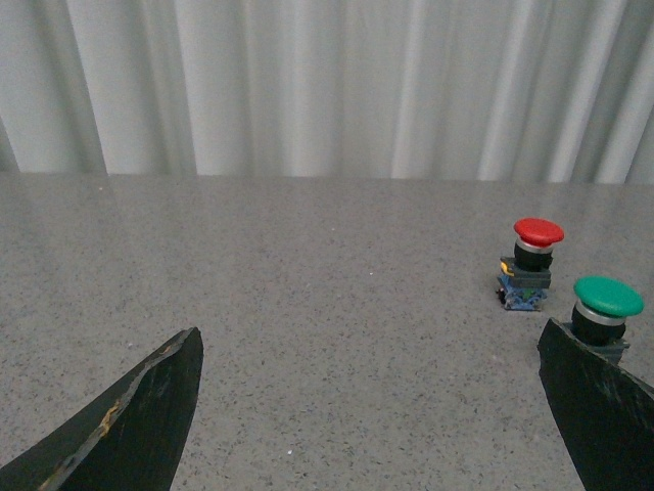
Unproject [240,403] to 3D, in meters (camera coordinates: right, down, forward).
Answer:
(-0.057, 0.101, 0.270)

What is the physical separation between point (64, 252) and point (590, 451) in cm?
49.3

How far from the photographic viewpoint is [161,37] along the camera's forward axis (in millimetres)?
586

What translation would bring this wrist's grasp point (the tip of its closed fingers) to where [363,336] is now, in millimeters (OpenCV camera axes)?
(21, 47, 227)

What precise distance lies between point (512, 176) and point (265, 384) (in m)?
0.56

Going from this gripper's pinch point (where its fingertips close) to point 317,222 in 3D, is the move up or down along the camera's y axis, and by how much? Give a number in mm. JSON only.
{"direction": "up", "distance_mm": 57}

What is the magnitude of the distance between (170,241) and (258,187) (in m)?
0.19

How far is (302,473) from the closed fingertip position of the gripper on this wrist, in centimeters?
16.6

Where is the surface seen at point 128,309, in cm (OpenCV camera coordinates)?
(-17.3, 5.1, 35.4)

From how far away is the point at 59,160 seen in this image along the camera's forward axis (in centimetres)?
66.6

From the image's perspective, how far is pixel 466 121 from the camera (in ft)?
2.05

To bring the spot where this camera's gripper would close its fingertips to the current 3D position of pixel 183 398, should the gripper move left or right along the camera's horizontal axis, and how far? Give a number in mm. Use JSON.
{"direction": "left", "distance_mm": 40}

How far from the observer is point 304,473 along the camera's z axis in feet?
0.75

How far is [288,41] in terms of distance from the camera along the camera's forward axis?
0.57 meters

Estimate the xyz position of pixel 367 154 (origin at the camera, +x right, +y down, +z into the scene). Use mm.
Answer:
(66, -155, 657)

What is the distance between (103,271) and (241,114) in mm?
339

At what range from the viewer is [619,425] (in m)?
0.07

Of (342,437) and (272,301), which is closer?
(342,437)

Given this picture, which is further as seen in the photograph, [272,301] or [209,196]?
[209,196]

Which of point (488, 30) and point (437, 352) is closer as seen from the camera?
point (437, 352)

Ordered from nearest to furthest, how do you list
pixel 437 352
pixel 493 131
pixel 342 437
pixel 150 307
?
1. pixel 342 437
2. pixel 437 352
3. pixel 150 307
4. pixel 493 131

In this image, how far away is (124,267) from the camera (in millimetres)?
414

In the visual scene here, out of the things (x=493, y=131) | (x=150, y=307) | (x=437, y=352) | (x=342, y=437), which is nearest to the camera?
(x=342, y=437)

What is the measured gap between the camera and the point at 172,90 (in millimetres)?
623

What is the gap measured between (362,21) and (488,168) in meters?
0.29

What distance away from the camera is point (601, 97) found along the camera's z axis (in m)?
0.61

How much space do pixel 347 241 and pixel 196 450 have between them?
0.28 meters
